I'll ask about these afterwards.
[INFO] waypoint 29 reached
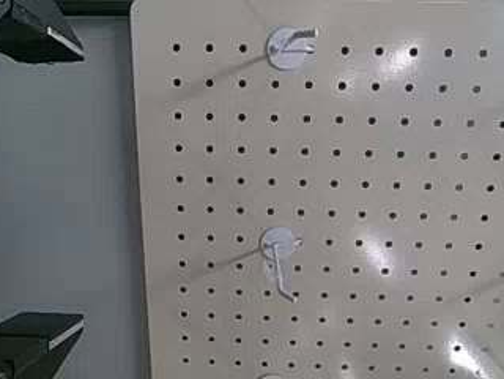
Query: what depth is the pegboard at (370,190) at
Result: Roughly 31.8cm.
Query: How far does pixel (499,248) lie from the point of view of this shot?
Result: Looks like 32.8cm.
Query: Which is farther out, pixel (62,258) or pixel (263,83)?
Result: Pixel (62,258) is farther.
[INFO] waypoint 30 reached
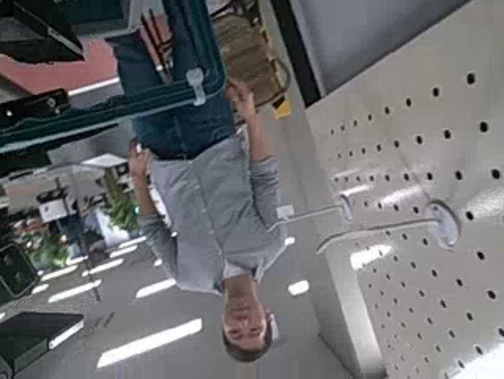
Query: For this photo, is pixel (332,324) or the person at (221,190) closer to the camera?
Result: Going with the person at (221,190).
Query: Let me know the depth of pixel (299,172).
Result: 233.4cm.
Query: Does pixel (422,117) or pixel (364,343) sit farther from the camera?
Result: That would be pixel (364,343).
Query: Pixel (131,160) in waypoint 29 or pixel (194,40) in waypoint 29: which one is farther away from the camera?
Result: Pixel (131,160) in waypoint 29 is further.
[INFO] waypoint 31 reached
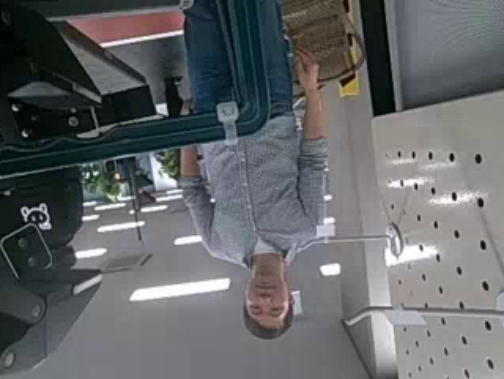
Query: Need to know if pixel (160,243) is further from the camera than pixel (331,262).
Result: yes
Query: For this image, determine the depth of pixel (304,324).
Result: About 324.7cm from the camera.
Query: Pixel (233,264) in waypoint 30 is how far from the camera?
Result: It's roughly 124.1cm from the lens.
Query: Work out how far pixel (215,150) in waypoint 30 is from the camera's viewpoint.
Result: It's roughly 118.1cm from the lens.
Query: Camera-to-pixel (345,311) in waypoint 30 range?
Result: 224.6cm from the camera.
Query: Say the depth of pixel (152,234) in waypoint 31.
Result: Estimated at 626.7cm.
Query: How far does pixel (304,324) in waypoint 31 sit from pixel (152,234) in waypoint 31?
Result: ~385.2cm
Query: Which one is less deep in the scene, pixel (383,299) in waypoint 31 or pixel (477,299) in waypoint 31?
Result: That's pixel (477,299) in waypoint 31.
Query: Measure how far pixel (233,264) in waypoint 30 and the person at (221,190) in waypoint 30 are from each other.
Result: Close to 27.5cm.
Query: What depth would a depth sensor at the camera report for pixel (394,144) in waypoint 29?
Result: Estimated at 30.7cm.
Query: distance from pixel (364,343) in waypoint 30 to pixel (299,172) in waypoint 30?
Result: 123.3cm or so.
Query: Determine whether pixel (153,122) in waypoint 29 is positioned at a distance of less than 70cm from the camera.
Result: yes
